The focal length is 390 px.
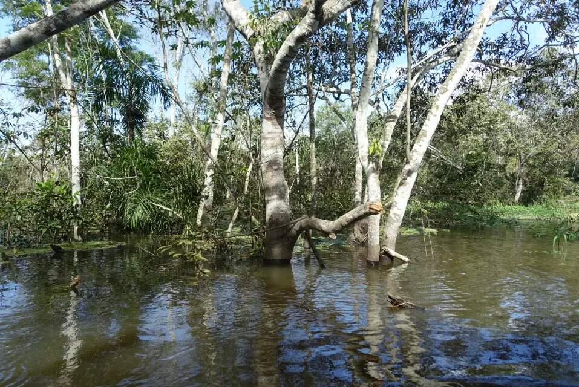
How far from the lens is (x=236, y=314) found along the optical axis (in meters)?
4.45

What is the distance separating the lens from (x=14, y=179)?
16.7 m

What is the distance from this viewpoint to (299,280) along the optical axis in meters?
6.10

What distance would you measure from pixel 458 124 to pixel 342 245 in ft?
27.6

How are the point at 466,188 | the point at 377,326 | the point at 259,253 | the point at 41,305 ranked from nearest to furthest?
1. the point at 377,326
2. the point at 41,305
3. the point at 259,253
4. the point at 466,188

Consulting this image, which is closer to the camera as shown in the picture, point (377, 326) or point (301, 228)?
point (377, 326)

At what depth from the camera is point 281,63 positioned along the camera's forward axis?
577 cm

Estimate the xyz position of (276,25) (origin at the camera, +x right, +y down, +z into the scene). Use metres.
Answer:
(-0.20, -2.64, 6.18)

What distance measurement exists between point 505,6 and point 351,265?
7058 millimetres

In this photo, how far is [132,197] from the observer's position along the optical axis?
8.99 m

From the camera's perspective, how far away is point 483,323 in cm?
399

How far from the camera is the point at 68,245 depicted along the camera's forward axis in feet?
29.0

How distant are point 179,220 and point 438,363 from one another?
733cm

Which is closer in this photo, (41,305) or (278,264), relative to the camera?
(41,305)

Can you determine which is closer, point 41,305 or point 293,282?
point 41,305

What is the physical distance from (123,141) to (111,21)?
3627mm

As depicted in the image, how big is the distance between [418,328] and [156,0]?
638 cm

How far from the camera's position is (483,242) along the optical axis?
33.8 ft

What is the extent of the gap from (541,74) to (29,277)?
12655 mm

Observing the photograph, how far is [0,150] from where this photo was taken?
17906 mm

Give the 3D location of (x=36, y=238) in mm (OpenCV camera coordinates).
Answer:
(-6050, 1078, 9445)

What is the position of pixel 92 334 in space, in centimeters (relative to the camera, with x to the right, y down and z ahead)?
(-189, 135, 377)

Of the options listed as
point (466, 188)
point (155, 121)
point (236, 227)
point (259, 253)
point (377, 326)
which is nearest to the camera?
point (377, 326)
